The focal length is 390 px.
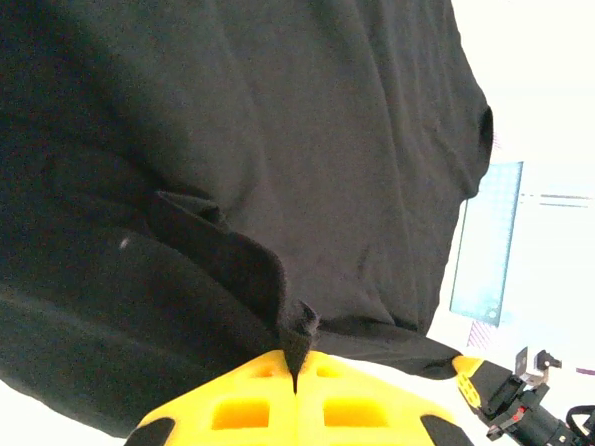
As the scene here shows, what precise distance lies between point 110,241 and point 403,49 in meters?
0.390

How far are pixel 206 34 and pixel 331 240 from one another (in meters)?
0.201

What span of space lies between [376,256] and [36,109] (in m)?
0.338

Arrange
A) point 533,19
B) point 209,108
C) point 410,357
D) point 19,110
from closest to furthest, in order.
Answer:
point 19,110 → point 209,108 → point 410,357 → point 533,19

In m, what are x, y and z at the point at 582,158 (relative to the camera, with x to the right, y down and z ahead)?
(0.573, -0.130, 0.789)

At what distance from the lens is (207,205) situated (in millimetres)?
213

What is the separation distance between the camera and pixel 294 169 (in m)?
0.305

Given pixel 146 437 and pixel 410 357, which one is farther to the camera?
pixel 410 357

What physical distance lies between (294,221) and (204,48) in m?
0.143

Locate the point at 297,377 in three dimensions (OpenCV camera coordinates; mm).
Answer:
(0, 30, 77)

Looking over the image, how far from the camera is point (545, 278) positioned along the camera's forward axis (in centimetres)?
85.6

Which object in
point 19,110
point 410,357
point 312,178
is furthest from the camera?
point 410,357

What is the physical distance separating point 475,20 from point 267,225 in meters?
0.536

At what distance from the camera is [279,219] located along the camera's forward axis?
0.966 feet

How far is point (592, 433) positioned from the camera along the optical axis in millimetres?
453

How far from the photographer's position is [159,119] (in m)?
0.195

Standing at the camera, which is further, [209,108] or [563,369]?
[563,369]

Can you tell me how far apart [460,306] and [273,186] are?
515 mm

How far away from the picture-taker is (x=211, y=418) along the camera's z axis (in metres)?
0.067

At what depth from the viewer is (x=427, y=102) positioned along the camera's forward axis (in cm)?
50.6

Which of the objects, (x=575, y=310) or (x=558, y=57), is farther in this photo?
(x=575, y=310)

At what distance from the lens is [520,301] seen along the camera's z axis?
86.0cm

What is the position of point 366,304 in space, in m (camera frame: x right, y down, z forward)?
(0.072, 0.085, 0.409)
